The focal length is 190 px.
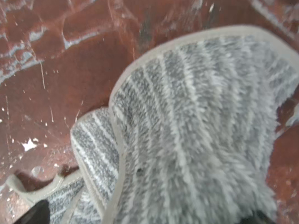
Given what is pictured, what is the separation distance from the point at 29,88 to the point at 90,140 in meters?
0.07

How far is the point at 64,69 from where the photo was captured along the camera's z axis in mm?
161

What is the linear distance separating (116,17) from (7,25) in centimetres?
9.6

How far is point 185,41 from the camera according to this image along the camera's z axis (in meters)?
0.16

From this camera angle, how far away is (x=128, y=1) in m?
0.16

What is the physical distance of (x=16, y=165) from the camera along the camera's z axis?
169mm

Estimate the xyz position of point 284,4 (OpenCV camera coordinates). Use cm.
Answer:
(11.6, -8.6, 16.2)

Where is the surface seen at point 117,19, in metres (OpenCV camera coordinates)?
(-0.029, -0.076, 0.158)

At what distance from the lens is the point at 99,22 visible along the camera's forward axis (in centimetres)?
15.8

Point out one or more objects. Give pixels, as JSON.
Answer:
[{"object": "grey striped cloth", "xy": [193, 136]}]

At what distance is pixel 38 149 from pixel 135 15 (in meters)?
0.14

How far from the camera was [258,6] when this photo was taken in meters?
0.16

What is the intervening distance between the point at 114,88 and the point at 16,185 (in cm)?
12.3

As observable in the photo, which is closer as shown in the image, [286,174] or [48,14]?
[48,14]

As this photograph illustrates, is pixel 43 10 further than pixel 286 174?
No

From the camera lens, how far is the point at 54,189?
16.6 cm

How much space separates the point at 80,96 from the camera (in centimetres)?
16.4
